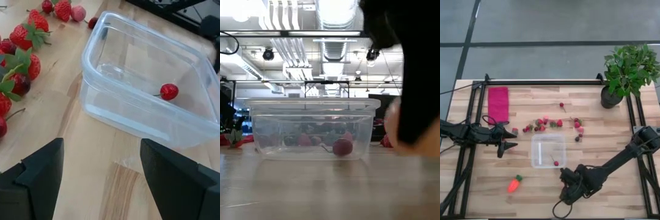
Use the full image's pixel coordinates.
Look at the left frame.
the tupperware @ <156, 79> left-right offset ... right 0.114 m
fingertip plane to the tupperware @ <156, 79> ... 0.248 m
